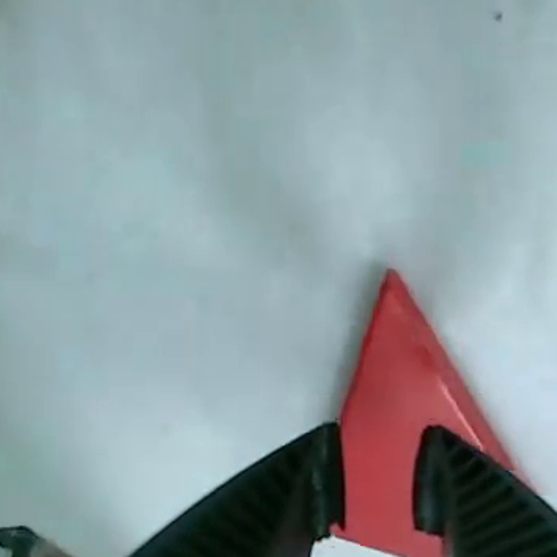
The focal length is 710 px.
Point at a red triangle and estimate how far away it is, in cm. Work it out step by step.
Position in the image: (402, 361)
Edges: (347, 398), (504, 448)
Size in pixels = sqrt((504 - 347)^2 + (448 - 398)^2) = 165 px
Actual size: about 3.4 cm
Depth = focal length * actual size / size in pixels = 710 * 3.4 / 165 = 14.6 cm
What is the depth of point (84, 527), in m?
0.188
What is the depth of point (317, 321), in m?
0.140
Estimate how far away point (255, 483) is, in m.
0.111
